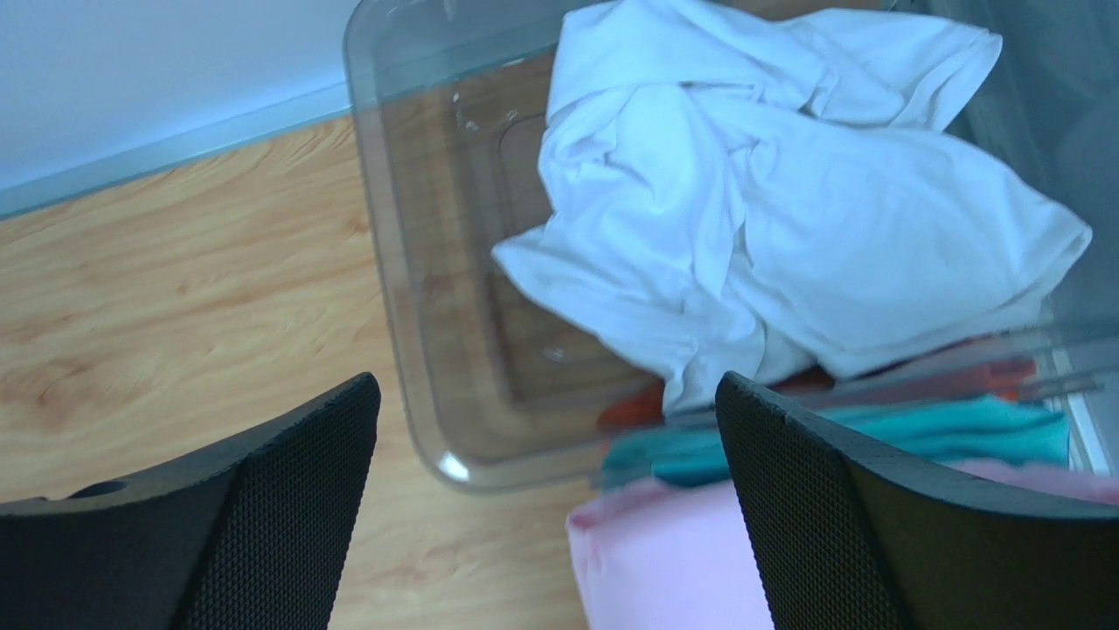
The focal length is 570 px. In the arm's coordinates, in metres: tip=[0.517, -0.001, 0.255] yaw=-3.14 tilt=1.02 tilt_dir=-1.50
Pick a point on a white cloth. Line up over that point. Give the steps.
White cloth: pixel (782, 233)
Where the gripper would land: (594, 385)
Gap right in the picture ≈ 0.124 m
Gap up in the picture ≈ 0.096 m
Picture right, in the arm's axes = (cos(yaw), sin(yaw)) = (cos(-3.14), sin(-3.14)) = (-1.000, -0.002)
Picture up, in the arm's axes = (-sin(yaw), cos(yaw)) = (0.002, -1.000)
Move = gap right × picture right + gap up × picture up = 0.124 × (-1.000, -0.002) + 0.096 × (0.002, -1.000) = (-0.124, -0.096) m
Target = tip + move = (0.517, -0.001) + (-0.124, -0.096) = (0.393, -0.097) m
Distance to move = √((-0.124)² + (-0.096)²) = 0.157 m
Lined up already (within 0.02 m)? 0.157 ≥ 0.02, so no
